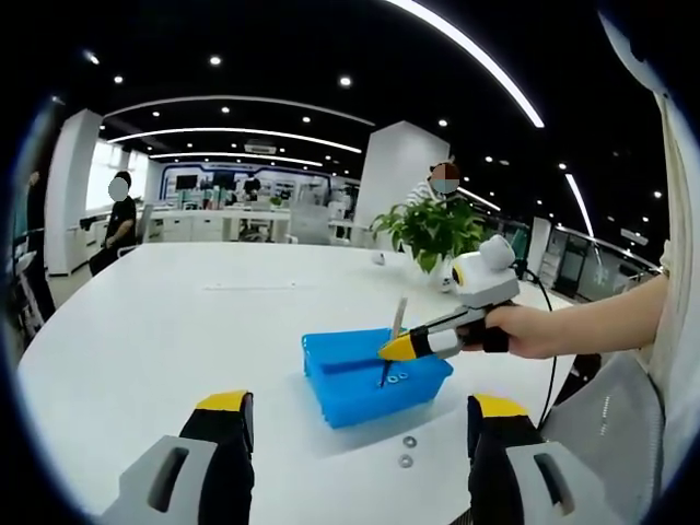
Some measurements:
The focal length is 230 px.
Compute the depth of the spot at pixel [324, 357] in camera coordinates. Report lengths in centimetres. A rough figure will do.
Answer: 30 centimetres
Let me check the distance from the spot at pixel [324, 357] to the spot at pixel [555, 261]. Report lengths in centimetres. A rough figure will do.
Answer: 624 centimetres
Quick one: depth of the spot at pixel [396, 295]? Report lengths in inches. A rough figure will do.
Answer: 26 inches
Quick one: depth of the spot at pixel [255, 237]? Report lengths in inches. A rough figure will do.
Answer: 169 inches
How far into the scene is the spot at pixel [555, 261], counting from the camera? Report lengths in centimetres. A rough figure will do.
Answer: 424 centimetres
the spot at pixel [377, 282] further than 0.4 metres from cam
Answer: yes
